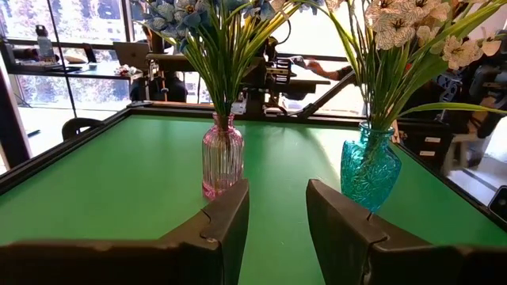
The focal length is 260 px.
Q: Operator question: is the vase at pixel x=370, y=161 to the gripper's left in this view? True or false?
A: false
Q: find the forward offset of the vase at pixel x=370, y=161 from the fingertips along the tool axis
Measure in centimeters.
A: 21.8 cm
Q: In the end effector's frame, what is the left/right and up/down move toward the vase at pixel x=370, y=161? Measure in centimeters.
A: right: 14.2 cm, down: 8.1 cm
